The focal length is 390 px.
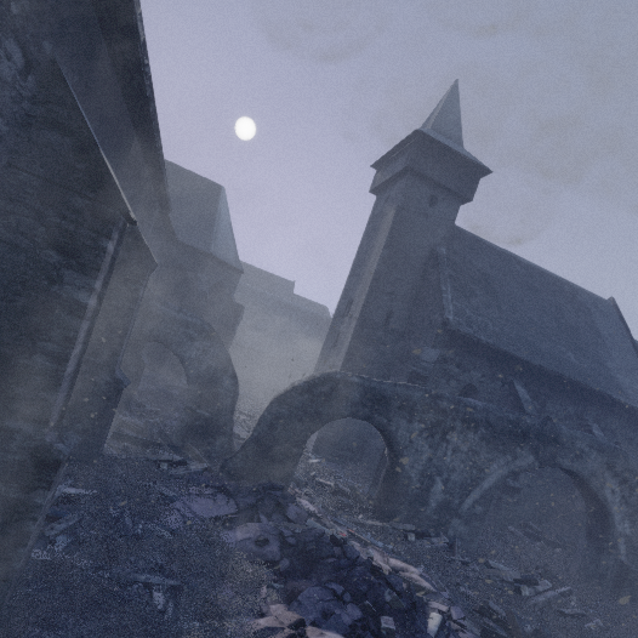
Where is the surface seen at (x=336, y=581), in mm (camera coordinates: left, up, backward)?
(-295, -4676, -6801)

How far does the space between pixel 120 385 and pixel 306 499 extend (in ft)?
21.6

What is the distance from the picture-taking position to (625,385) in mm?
19929

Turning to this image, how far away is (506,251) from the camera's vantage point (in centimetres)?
2227

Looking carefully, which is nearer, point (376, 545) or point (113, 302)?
point (113, 302)

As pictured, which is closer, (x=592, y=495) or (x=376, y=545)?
(x=376, y=545)

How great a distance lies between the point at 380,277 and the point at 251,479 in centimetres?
1095

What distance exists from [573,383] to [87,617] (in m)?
19.9

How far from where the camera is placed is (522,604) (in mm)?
9415

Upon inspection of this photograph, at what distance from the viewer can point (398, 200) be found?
18.5 metres

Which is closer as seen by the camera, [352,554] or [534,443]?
[352,554]

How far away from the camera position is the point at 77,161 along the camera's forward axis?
13.4 feet

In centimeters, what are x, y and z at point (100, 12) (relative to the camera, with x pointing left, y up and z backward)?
(261, 364, -455)

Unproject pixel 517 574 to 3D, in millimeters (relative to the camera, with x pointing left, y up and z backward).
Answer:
(-5189, -6744, -10442)

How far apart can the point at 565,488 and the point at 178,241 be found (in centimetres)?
2119

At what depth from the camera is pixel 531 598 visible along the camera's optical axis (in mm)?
10060

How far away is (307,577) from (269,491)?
8.47 ft

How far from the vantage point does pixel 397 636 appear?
20.6 ft

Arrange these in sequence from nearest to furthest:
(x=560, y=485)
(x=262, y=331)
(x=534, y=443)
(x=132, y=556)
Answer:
(x=132, y=556) < (x=534, y=443) < (x=560, y=485) < (x=262, y=331)

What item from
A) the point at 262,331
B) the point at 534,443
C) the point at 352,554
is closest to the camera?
the point at 352,554

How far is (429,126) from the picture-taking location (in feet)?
65.3

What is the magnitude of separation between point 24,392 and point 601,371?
2289 cm

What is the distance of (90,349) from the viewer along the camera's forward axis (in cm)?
795
